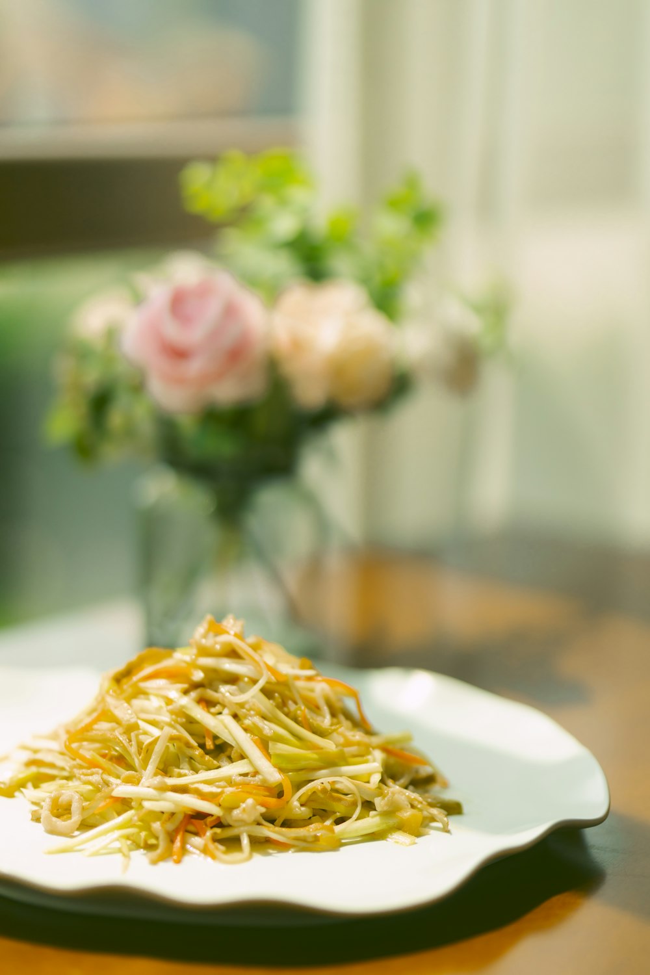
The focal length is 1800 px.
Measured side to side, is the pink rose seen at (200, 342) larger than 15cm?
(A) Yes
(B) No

(B) No

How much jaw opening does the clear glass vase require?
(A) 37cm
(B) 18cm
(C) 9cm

(C) 9cm

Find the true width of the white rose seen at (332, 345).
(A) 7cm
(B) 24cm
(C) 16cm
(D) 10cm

(A) 7cm

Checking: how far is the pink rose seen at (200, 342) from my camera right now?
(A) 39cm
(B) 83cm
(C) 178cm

(B) 83cm

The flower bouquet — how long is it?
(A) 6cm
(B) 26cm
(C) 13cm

(B) 26cm

